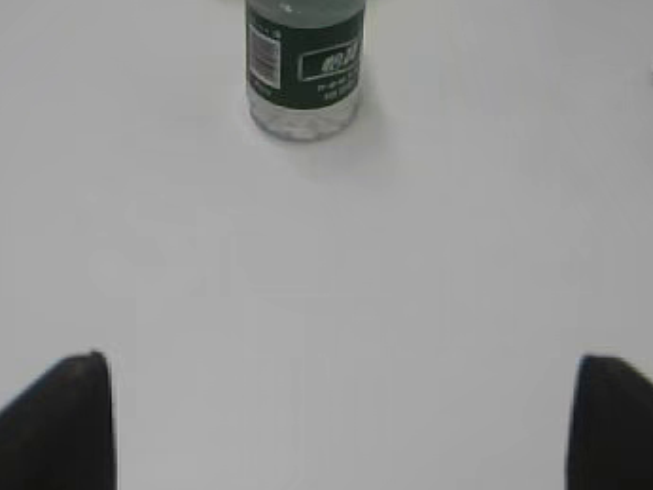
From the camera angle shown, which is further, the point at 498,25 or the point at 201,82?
the point at 498,25

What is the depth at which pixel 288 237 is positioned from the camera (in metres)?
0.437

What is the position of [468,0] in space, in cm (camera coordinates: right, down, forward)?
(8.6, -14.7, 55.2)

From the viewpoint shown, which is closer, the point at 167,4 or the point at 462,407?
the point at 462,407

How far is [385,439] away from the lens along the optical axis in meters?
0.378

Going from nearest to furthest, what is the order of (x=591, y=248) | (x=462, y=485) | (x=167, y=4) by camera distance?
(x=462, y=485) < (x=591, y=248) < (x=167, y=4)

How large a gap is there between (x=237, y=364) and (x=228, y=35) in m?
0.214

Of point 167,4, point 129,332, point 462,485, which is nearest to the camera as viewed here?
point 462,485

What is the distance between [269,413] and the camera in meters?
0.382

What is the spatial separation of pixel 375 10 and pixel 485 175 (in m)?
0.138

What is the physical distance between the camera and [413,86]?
0.504 meters

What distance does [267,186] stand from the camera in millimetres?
456

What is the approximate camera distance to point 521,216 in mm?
451

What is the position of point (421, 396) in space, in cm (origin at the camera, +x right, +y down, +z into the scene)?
(3.9, 6.2, 39.0)

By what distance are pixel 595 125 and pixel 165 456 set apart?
27.9 cm

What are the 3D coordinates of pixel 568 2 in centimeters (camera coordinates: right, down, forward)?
(14.6, -14.6, 55.5)

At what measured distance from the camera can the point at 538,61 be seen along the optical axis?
1.711ft

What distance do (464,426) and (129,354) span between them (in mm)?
142

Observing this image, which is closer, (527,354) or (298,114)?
(527,354)

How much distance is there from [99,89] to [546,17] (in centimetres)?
26.2

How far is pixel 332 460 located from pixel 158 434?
0.070m

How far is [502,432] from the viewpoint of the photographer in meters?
0.383

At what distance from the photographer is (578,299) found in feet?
1.388
